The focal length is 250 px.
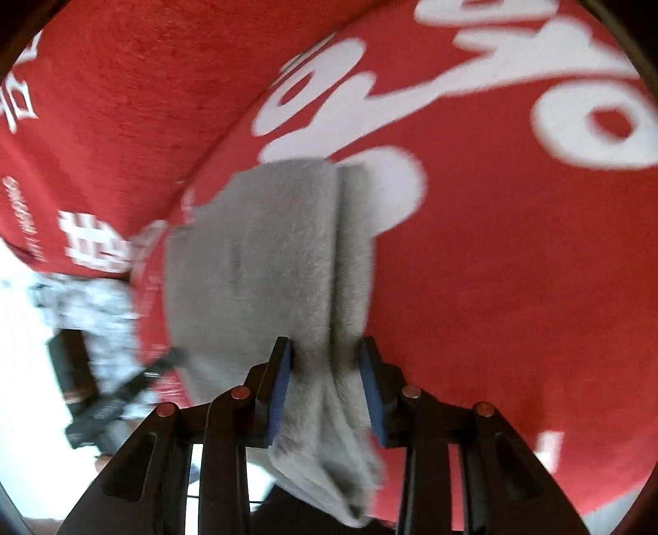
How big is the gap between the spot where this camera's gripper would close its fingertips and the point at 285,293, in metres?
0.037

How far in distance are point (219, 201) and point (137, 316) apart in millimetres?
694

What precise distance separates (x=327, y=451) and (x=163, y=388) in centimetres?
66.7

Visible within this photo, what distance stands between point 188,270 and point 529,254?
25.7cm

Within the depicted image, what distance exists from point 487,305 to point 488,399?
52mm

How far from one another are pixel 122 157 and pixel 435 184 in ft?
1.180

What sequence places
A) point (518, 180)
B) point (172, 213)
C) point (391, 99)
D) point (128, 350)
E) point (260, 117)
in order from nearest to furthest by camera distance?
point (518, 180) → point (391, 99) → point (260, 117) → point (172, 213) → point (128, 350)

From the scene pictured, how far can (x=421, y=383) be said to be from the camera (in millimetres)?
130

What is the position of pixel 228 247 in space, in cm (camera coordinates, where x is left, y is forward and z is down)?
(6.7, 17.1, -2.3)

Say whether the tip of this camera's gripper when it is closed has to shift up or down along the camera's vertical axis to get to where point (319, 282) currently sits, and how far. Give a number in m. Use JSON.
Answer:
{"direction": "up", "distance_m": 0.035}

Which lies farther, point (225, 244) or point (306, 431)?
point (225, 244)

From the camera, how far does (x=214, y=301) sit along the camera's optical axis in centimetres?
18.0

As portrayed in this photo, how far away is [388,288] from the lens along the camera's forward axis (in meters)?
0.143

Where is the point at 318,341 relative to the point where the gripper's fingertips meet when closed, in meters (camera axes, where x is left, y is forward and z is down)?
(0.004, -0.008, -0.007)

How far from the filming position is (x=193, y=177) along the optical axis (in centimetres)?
33.4

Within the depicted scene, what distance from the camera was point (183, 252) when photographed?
229 millimetres

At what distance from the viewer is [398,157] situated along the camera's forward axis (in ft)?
0.439

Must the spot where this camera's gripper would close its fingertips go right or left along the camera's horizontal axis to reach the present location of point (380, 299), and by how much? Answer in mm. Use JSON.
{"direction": "right", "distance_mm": 32}

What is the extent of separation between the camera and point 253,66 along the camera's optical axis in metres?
0.176

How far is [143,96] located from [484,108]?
29.6 cm

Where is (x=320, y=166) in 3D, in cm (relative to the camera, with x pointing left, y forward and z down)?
(0.2, 13.1, -6.3)

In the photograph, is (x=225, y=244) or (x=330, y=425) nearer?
(x=330, y=425)

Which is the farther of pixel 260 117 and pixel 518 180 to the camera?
pixel 260 117

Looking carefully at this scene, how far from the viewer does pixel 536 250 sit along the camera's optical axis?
0.089 metres

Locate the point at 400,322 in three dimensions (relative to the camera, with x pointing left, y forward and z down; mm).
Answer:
(-44, 138, 24)

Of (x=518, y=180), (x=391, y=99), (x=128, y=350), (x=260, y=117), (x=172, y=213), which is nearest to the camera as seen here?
(x=518, y=180)

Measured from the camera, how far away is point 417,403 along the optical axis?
0.227 ft
